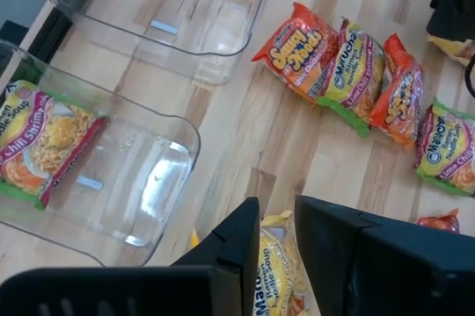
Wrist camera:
Is the green-edged packet seen at <35, 148> positioned to the left or right of the gripper in this frame?

left

Robot self-check: advance 10 cm in gripper direction; still short of the green-edged packet seen at <35, 148>? Yes or no?

Yes.

